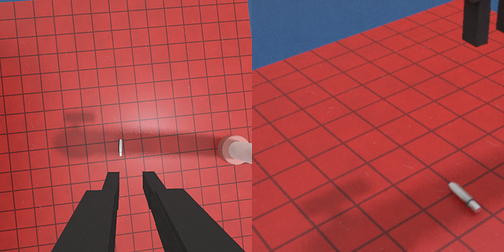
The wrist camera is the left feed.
Quick check: fingertips to the plug, along the approach axis, how far? I need it in millimeters. No need to be exact. 200 millimetres in the pointing direction.
Where do I need to move, side to side and up and down, to be pointing at the plug? I need it in millimeters. No need to be exact. I'd say 17 millimetres to the left and 5 millimetres up.
